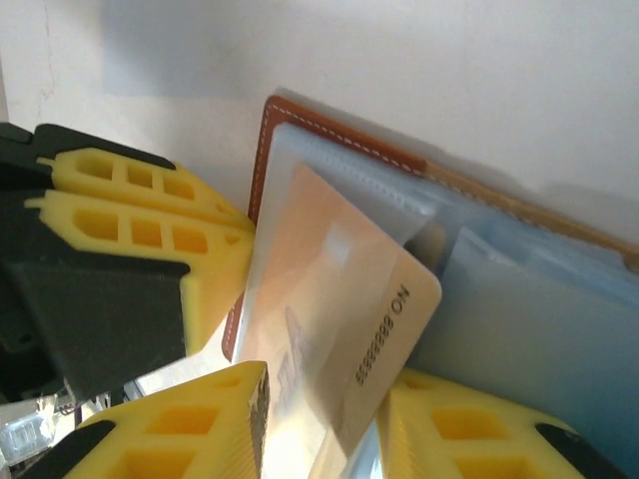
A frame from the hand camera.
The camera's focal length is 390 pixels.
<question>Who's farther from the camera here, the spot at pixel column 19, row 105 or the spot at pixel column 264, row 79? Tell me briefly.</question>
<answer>The spot at pixel column 19, row 105 is the more distant one.</answer>
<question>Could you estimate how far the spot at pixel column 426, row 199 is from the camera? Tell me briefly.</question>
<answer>It's about 78 millimeters away.</answer>
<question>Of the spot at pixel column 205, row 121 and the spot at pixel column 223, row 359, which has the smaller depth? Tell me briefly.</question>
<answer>That's the spot at pixel column 205, row 121.</answer>
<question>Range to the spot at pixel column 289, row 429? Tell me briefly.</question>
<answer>I'd say 109 millimeters.</answer>
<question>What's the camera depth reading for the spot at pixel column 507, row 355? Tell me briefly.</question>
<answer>I'd say 70 millimeters.</answer>
